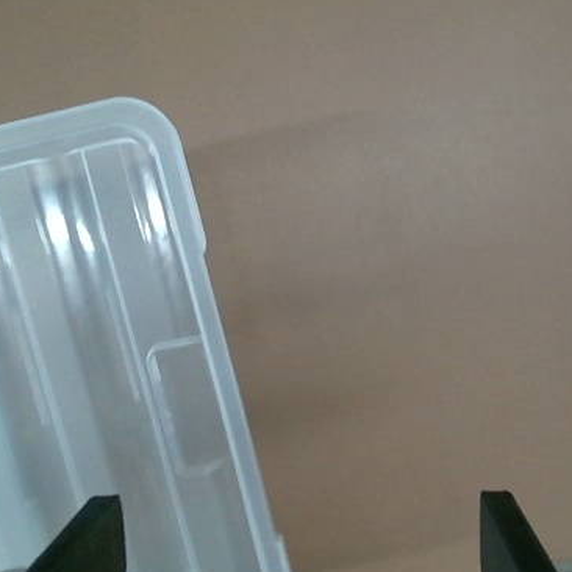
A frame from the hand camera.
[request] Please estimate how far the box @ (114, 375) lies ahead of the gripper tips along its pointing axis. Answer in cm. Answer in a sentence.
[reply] The axial distance from the jaws to the box @ (114, 375) is 34.3 centimeters.
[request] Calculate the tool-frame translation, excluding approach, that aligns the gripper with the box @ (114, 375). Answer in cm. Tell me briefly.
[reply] You'd move 17.9 centimeters to the left and 5.8 centimeters down.
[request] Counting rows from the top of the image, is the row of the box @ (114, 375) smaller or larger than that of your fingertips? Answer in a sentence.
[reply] The row number is smaller for the box @ (114, 375).
